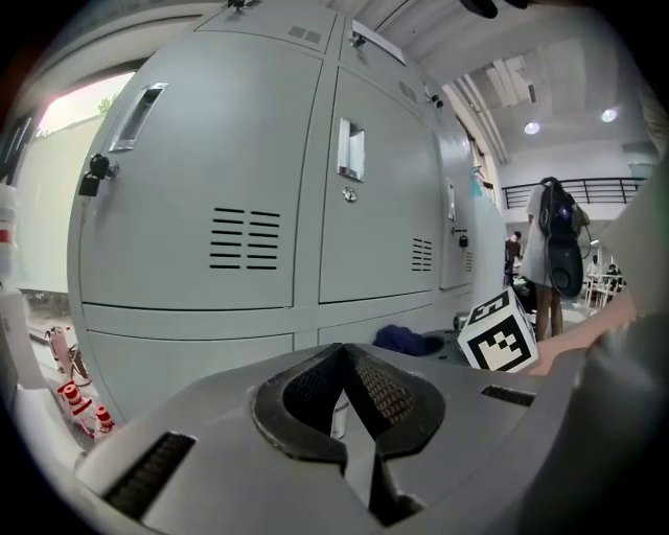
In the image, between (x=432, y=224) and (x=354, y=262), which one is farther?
(x=432, y=224)

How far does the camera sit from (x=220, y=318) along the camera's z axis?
0.436 ft

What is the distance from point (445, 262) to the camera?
0.33m

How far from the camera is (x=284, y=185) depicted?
158 mm

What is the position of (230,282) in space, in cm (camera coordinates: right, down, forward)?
(-10.6, 1.6, 13.8)

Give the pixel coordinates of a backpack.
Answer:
(555, 251)

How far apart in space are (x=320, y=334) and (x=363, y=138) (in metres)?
0.29

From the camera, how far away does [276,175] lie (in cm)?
15.2

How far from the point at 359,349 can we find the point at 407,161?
32.5cm

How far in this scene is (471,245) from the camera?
0.44 metres

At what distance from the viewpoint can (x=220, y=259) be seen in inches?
5.21

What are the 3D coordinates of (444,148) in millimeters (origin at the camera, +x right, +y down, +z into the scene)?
(313, -345, 346)

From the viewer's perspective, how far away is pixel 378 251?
22.8cm

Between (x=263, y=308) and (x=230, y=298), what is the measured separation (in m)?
0.04

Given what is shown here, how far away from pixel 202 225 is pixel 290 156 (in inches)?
4.76

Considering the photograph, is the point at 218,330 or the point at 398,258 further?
the point at 398,258

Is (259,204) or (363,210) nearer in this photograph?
(259,204)

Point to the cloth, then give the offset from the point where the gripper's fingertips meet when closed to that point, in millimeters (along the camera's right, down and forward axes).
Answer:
(408, 340), offset (94, 54, 97)

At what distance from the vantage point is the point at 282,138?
151 millimetres
